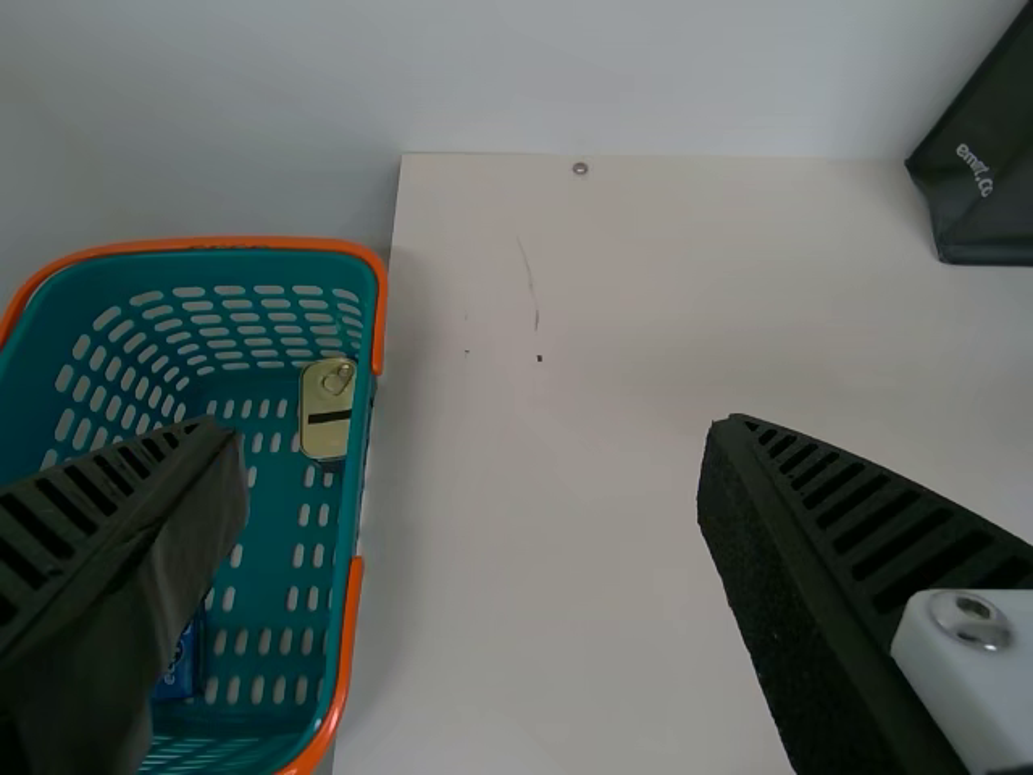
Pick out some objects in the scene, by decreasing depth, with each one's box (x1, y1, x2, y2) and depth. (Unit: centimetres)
1. black bag: [905, 5, 1033, 265], 53.5 cm
2. teal plastic basket: [0, 237, 386, 773], 52.2 cm
3. blue package: [152, 617, 200, 701], 49.9 cm

